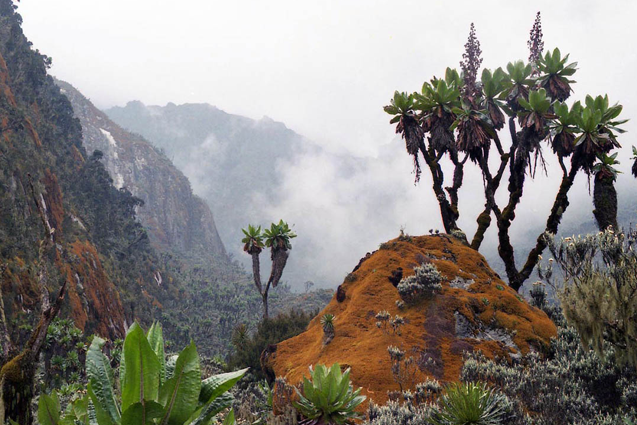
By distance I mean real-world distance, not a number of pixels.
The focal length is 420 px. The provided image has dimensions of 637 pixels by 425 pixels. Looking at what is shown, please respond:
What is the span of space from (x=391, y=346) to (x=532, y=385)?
4005 mm

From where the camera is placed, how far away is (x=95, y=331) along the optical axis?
123ft

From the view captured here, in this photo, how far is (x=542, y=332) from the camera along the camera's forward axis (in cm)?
1204

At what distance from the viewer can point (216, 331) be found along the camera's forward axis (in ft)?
226

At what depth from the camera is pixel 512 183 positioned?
19.6m

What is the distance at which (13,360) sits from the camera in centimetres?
530

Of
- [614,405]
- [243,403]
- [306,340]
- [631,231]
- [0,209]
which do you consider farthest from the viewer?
[0,209]

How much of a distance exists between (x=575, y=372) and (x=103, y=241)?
5897 centimetres

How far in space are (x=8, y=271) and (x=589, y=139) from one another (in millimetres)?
33852

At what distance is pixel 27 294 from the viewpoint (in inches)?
1148

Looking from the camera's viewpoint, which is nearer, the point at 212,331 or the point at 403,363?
the point at 403,363

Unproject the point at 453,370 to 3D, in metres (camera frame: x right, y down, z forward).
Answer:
(3.42, 4.01, 10.48)

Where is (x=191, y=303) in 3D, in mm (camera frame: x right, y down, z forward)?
(-23277, 16832, 76055)

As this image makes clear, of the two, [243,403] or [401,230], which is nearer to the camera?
[243,403]

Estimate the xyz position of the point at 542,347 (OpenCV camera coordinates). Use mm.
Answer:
(6074, 3675, 11250)

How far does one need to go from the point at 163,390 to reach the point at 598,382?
8.65 metres

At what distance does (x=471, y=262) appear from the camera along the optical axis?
15706 mm

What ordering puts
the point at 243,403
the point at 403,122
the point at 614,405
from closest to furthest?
the point at 614,405
the point at 243,403
the point at 403,122

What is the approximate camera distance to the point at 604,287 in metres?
7.93

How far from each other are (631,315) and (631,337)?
0.38 metres

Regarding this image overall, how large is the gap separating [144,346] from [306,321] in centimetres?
2785

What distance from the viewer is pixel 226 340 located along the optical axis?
6292cm

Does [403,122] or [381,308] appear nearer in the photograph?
[381,308]
